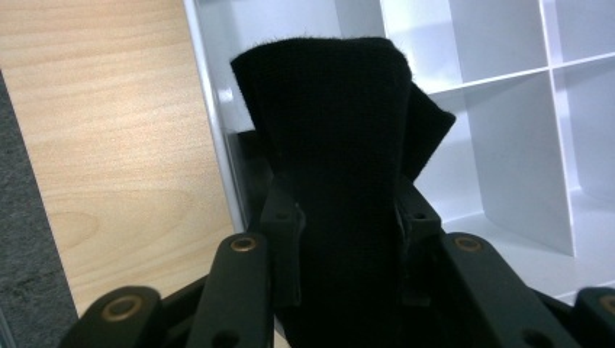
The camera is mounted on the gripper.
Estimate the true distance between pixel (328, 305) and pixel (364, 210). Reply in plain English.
The 3D distance between pixel (328, 305) and pixel (364, 210) comes to 2.9 cm.
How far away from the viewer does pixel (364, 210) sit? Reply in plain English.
The camera's distance to pixel (364, 210) comes out to 8.2 cm.
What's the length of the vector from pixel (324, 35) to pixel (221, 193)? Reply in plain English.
The segment joining pixel (324, 35) and pixel (221, 193) has a length of 9.7 cm.
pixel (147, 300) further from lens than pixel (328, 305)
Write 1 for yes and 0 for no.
0
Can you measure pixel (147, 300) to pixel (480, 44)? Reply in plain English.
The real-world distance between pixel (147, 300) and pixel (480, 44) is approximately 17.2 cm.
